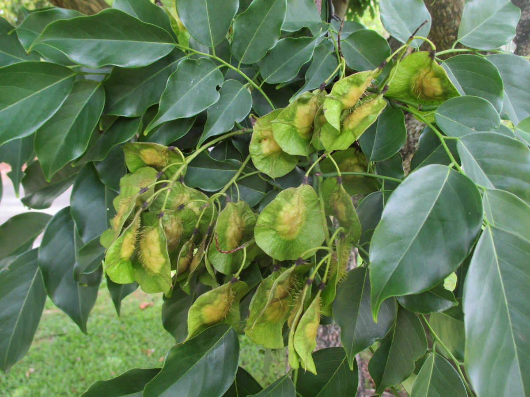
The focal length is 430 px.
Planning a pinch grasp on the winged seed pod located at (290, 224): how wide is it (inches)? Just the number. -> 1.9
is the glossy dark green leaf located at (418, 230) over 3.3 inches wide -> no
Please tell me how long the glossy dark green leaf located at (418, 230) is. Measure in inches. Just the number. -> 3.7
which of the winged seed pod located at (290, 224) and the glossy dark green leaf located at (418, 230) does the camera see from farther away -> winged seed pod
